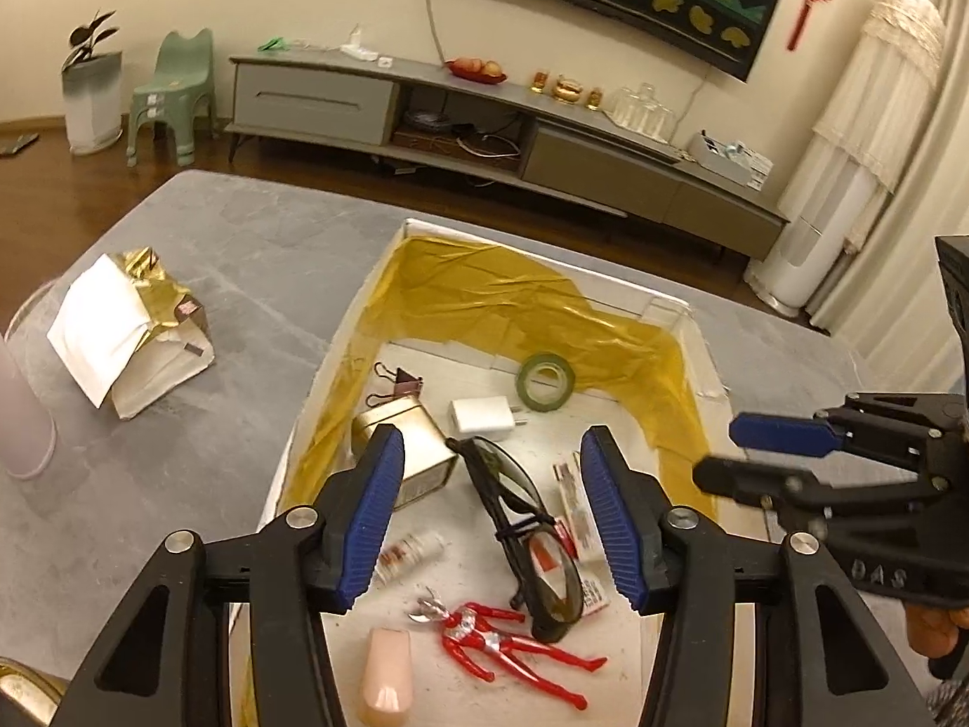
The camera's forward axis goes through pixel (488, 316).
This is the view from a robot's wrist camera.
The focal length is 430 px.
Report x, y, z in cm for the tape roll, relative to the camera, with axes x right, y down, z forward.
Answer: 4.3, 4.9, 34.4
